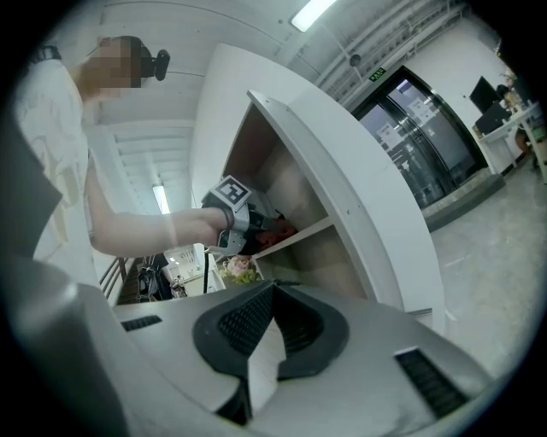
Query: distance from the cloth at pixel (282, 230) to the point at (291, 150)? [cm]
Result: Approximately 20.1 cm.
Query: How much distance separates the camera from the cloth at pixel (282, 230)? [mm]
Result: Approximately 328 mm.
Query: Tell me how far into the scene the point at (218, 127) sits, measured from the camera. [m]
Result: Approximately 0.730 m.
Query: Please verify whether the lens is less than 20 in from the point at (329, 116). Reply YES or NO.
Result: YES.
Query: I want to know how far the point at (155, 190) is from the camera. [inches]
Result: Approximately 69.0 in.
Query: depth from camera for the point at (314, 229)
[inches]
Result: Approximately 6.9 in.
